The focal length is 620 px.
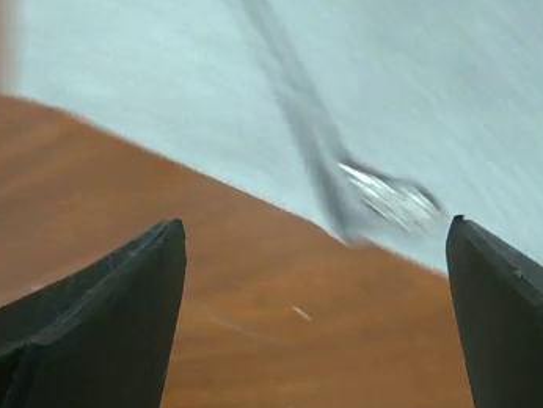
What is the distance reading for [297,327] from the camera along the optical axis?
40.0cm

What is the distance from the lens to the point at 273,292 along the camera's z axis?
387 millimetres

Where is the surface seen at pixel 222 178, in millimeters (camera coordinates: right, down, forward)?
(-27, -15, 344)

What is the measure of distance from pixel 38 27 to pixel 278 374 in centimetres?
27.1

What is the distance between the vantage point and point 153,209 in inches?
15.05

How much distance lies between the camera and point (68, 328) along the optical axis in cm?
8.7

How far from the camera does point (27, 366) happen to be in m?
0.074

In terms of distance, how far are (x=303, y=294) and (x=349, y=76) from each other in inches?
6.05

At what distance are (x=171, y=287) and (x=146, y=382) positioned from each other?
0.024m

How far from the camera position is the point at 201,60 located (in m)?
0.299

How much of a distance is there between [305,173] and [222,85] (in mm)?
62

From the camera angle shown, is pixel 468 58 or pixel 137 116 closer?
pixel 468 58

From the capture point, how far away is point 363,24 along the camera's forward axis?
256 millimetres

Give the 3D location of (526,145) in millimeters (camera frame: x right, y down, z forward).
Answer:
(112, -26, 261)

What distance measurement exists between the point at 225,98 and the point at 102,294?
0.714ft

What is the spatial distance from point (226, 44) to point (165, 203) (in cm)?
12.1

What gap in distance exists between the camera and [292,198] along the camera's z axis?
33.4 centimetres

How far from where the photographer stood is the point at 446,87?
25.9cm

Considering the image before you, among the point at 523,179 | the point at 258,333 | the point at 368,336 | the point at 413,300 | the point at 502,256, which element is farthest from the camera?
the point at 258,333

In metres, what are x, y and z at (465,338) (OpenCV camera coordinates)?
(0.041, 0.028, 0.129)

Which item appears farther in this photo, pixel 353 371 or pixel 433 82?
pixel 353 371

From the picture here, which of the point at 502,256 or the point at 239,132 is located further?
the point at 239,132

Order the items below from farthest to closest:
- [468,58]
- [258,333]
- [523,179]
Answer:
[258,333], [523,179], [468,58]
